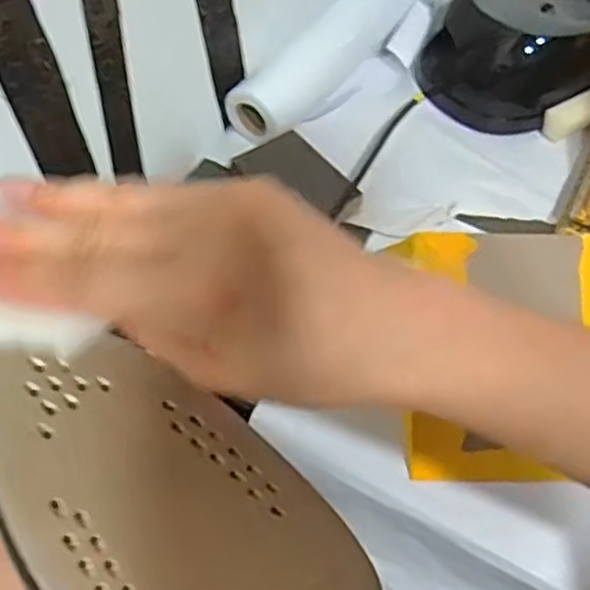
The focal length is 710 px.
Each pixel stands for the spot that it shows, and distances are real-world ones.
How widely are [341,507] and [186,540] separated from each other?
0.811ft

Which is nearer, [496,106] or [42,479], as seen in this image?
[42,479]

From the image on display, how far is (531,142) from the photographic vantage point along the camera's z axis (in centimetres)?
67.8

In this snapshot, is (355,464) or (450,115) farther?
(450,115)

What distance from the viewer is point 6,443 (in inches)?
9.78

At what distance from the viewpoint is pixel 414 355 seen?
25.2 centimetres

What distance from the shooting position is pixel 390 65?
0.706 meters

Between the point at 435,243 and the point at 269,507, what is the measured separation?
255 millimetres

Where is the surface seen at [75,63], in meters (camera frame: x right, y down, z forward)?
(-0.149, -0.157, 0.479)

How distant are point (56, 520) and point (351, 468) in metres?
0.272

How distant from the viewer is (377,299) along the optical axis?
25.3cm

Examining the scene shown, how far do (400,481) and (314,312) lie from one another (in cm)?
27.9

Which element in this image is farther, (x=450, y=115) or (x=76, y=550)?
(x=450, y=115)

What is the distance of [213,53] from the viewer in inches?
24.25

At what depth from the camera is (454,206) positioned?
625 mm

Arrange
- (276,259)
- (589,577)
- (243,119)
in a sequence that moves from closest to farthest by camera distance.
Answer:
(276,259) → (589,577) → (243,119)

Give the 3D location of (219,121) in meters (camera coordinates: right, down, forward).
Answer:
(-0.071, -0.164, 0.668)

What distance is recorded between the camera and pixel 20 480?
0.246 meters

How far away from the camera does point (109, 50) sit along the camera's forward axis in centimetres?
50.4

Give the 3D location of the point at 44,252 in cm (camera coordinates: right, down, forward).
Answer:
(-8.4, -1.4, 23.5)

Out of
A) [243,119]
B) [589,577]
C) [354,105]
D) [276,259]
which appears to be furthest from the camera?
[354,105]

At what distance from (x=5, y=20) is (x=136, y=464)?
0.288 metres

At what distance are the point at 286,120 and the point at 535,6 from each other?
0.252 m
